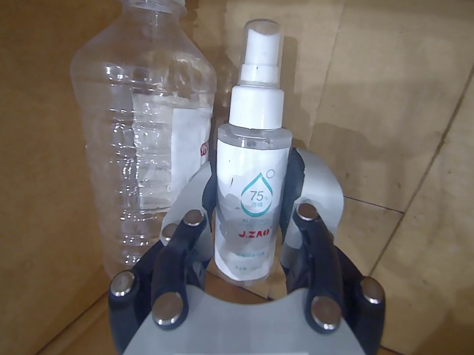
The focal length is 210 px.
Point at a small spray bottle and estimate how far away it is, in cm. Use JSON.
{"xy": [252, 145], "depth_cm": 9.6}
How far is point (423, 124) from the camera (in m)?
0.09
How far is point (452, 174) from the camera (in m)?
0.09
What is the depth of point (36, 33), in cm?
8.6
